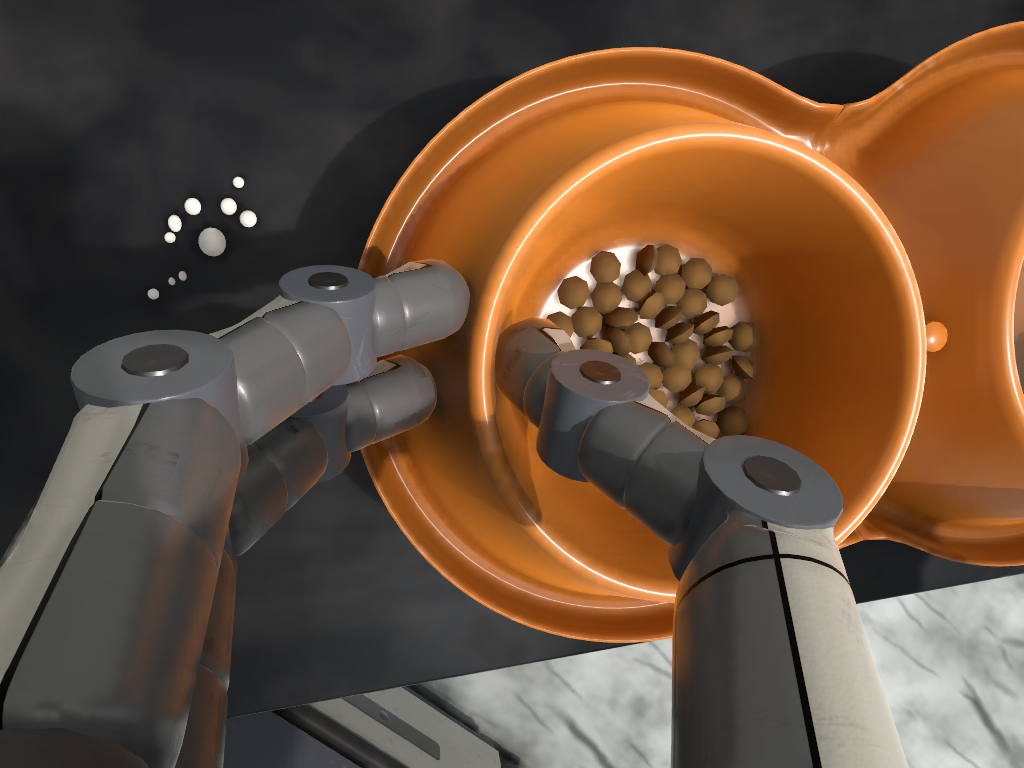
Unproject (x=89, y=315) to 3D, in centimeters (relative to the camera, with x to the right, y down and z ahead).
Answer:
(-13.1, -2.1, 18.2)

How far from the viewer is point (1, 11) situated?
171 mm

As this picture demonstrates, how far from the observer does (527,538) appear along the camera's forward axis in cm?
12.4

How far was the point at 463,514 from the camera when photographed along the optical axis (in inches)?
5.78

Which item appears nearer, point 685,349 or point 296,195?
point 685,349

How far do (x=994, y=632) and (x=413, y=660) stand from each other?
0.950 meters

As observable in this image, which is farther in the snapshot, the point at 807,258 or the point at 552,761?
the point at 552,761

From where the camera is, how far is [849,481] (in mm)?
134

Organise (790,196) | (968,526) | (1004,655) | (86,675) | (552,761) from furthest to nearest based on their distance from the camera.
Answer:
(1004,655)
(552,761)
(968,526)
(790,196)
(86,675)

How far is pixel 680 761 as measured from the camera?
5.8cm

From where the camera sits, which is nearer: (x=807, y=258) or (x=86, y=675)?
(x=86, y=675)

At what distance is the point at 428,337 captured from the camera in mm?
113

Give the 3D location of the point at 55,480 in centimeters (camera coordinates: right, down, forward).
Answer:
(-4.5, 0.9, 5.7)

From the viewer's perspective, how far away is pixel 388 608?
20.4 centimetres

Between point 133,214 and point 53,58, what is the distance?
49 mm

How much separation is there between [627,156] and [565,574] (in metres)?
0.089

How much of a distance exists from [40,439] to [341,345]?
0.497ft

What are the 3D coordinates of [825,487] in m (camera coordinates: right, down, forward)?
(0.045, 0.015, 0.085)

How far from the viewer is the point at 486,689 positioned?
0.709 metres

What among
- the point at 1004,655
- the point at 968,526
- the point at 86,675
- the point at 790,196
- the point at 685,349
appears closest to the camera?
the point at 86,675

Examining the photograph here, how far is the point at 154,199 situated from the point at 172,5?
5.8 centimetres

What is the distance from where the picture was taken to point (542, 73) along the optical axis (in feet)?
0.468

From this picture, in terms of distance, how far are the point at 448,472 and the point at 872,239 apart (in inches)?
4.17
